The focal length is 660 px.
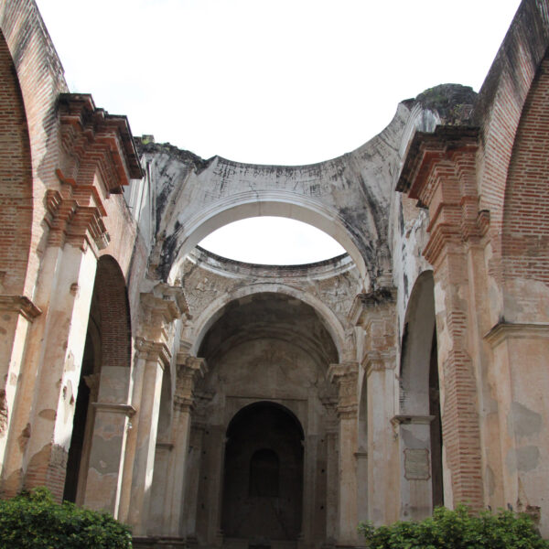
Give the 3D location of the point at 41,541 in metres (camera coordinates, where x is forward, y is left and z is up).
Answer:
(6.06, 2.14, -2.45)

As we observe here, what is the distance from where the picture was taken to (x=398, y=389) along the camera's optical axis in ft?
39.4

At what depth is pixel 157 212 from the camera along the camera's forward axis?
14.0m

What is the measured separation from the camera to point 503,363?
6855 millimetres

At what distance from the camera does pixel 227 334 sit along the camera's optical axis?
2247cm

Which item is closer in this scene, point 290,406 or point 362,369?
point 362,369

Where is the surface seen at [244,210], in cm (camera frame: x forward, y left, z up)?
(1509, 68, 145)

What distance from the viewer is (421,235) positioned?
35.4 ft

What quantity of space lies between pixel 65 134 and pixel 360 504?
12.0 meters

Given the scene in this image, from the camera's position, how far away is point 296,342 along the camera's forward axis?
23125mm

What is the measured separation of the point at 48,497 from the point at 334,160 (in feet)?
32.8

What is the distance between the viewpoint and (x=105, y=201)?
9.76 metres

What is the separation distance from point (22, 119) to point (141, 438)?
710 centimetres

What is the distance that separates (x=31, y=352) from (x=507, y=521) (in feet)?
17.5

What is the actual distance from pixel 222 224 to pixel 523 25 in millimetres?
9183

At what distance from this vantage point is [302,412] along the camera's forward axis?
2281 centimetres

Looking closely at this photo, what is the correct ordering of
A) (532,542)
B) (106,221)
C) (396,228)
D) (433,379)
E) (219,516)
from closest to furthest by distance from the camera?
(532,542) → (106,221) → (396,228) → (433,379) → (219,516)

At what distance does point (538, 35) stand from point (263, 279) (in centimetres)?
1460

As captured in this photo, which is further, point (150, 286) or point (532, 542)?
point (150, 286)

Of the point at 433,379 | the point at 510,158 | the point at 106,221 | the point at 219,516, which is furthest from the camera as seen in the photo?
the point at 219,516

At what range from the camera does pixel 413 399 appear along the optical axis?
11.8 metres

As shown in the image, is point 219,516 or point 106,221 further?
point 219,516

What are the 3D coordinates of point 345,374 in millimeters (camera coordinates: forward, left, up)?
(18000, -1933, -2732)
